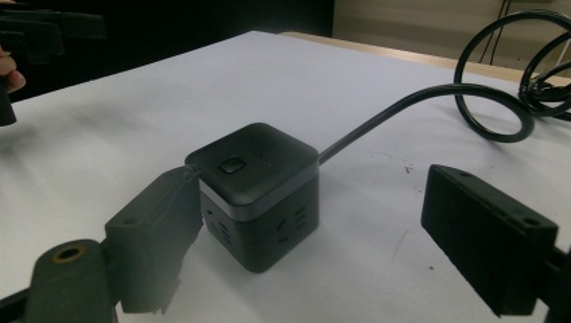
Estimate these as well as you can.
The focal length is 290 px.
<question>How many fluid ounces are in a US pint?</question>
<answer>16 US fluid ounces</answer>
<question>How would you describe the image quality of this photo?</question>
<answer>It is a bit soft and grainy, but the main objects are still easy to make out.</answer>
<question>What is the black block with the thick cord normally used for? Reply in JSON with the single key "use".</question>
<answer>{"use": "supplying electrical power to devices plugged into it"}</answer>
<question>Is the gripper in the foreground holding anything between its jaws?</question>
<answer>No, its jaws are open and it isn't gripping anything.</answer>
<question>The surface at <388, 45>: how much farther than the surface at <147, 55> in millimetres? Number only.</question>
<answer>688</answer>
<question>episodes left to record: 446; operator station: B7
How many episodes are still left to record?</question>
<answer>There are 446 episodes left to record.</answer>
